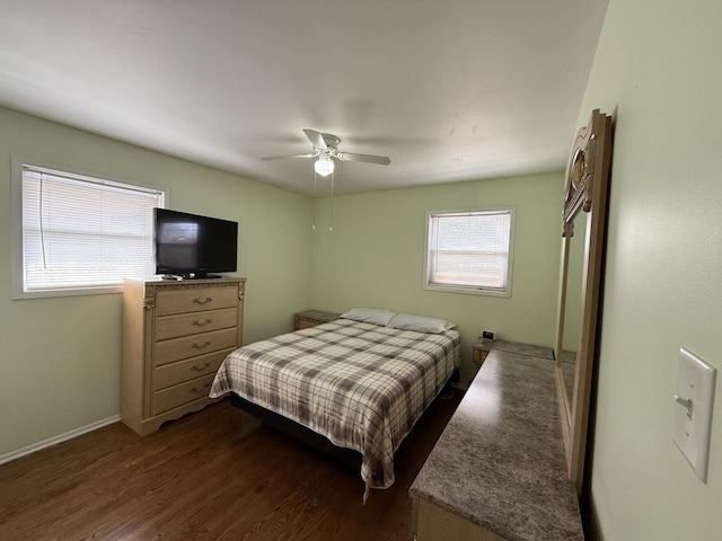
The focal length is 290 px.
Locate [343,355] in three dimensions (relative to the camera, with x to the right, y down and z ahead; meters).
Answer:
(-0.15, 0.75, 2.54)

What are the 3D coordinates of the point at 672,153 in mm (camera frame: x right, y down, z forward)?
(519, -194, 478)

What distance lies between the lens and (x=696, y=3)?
0.42 meters

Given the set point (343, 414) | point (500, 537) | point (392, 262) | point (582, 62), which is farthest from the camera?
point (392, 262)

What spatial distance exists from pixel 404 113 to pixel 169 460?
118 inches

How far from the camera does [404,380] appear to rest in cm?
215

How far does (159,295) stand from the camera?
2.44 m

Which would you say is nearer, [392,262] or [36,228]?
[36,228]

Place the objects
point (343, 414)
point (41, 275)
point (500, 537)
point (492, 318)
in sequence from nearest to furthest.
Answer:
1. point (500, 537)
2. point (343, 414)
3. point (41, 275)
4. point (492, 318)

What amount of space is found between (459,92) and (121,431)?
3.66 meters

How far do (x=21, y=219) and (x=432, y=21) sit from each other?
117 inches

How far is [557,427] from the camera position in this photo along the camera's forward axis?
133cm

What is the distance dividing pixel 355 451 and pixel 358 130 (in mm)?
2246

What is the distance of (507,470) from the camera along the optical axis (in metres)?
1.07

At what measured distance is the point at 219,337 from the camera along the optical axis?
2.93 meters

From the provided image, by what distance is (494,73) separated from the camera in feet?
4.85

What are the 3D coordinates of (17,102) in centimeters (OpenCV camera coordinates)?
(-230, -113, 192)

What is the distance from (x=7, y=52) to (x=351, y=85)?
174 cm

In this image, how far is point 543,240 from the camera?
303 centimetres

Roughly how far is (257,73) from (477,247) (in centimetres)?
283

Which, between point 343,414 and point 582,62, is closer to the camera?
point 582,62

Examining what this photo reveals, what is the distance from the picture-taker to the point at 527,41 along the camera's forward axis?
126 cm

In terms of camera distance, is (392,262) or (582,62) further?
(392,262)
